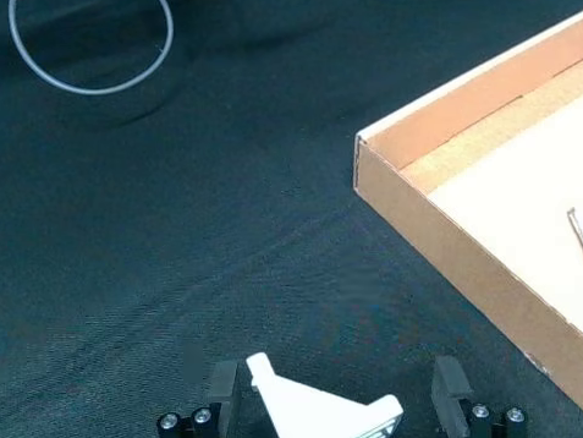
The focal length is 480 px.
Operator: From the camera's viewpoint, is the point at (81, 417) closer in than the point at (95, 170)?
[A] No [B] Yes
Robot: B
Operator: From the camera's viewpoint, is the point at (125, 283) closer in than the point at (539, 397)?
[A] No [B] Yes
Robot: A
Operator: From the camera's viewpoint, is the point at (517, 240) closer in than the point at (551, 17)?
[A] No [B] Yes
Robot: B
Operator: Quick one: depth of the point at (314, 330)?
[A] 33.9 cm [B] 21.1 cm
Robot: B
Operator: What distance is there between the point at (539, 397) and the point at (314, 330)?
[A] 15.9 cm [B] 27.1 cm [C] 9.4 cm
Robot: C
